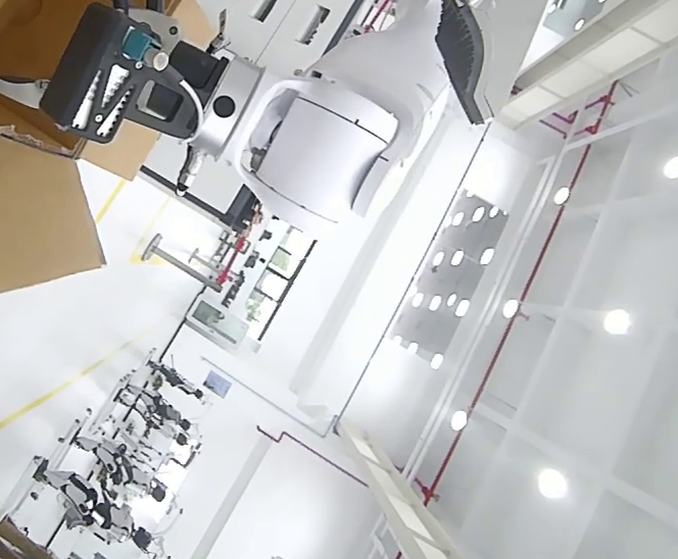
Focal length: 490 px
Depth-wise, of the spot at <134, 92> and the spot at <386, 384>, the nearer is the spot at <134, 92>.
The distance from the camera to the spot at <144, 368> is 15.7 feet.
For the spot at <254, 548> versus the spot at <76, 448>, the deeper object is the spot at <254, 548>.
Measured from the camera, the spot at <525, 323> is 15.6 feet away.
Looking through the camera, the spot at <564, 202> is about 16.5 feet away.
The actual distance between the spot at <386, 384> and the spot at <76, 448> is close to 9.8 feet.
